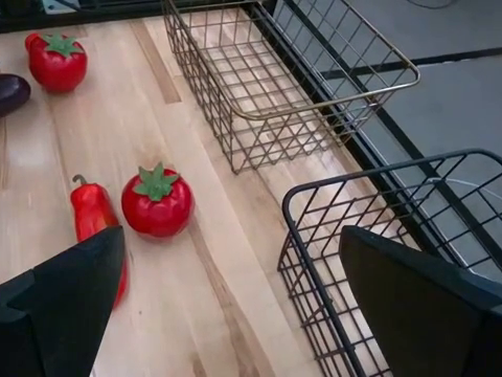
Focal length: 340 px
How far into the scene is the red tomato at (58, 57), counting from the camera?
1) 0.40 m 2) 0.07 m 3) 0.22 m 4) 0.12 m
1) 0.40 m
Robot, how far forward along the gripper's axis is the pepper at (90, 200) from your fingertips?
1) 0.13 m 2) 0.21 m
2) 0.21 m
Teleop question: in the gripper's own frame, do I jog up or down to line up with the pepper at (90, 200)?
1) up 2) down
2) down
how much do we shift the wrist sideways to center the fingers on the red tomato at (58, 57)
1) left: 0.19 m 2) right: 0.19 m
1) left: 0.19 m
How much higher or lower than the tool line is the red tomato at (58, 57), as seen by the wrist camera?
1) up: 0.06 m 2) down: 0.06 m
1) up: 0.06 m
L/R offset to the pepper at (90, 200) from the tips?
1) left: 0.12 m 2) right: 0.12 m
1) left: 0.12 m
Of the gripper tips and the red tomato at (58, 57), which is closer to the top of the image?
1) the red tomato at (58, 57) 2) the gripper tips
1) the red tomato at (58, 57)
